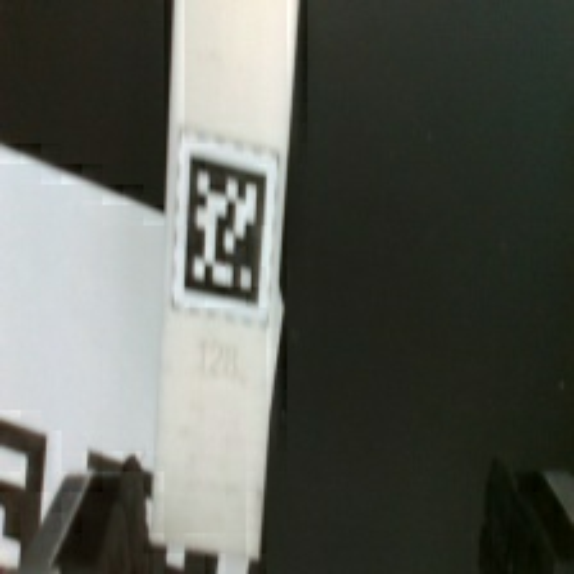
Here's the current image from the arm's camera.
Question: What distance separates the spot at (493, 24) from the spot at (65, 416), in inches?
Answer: 6.5 in

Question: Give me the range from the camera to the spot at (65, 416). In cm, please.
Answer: 14.1 cm

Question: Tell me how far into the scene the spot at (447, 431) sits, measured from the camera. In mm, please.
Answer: 150 mm

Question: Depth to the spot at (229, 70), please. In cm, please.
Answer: 10.4 cm

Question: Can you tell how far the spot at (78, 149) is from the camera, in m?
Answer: 0.133 m

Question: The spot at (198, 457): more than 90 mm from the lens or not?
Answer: yes

